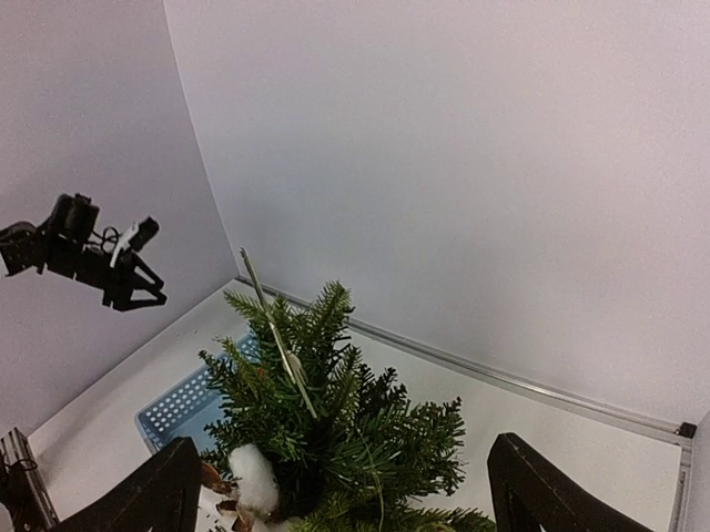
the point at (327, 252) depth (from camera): 77.8 cm
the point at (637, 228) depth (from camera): 38.7 cm
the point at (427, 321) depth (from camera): 70.9 cm
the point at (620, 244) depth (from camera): 41.2 cm
